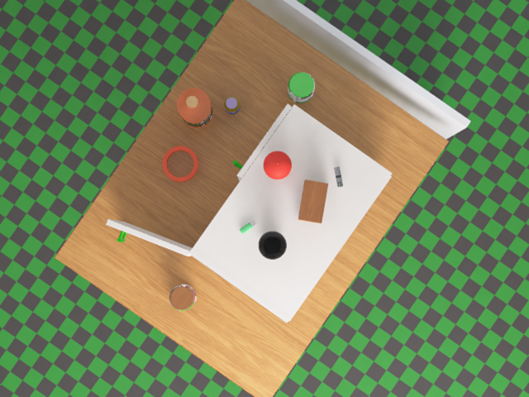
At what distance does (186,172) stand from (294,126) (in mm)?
537

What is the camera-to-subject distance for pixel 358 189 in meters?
3.64

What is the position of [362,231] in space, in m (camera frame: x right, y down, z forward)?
(0.272, 0.093, 4.076)

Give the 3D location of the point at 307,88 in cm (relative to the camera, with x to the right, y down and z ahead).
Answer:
(11.7, -29.4, 393.8)

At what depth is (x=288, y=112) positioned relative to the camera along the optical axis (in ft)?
11.97

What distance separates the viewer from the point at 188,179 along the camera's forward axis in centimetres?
407.8

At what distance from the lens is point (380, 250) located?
196.40 inches

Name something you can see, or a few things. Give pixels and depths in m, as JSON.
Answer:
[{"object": "bottle", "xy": [195, 107], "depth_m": 3.800}, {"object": "cup", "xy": [272, 245], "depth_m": 3.630}]

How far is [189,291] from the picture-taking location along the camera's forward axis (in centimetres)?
395.6

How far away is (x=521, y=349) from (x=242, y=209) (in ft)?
5.58

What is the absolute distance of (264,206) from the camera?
3.64m

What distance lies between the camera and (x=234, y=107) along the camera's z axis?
3971 millimetres

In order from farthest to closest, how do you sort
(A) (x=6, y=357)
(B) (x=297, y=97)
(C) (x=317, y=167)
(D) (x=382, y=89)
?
(A) (x=6, y=357) > (D) (x=382, y=89) > (B) (x=297, y=97) > (C) (x=317, y=167)

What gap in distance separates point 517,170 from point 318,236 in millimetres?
1555

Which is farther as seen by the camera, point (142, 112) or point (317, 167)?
point (142, 112)

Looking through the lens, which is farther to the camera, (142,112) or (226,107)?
(142,112)

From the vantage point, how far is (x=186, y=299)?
395.6 cm

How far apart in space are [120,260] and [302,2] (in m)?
1.37
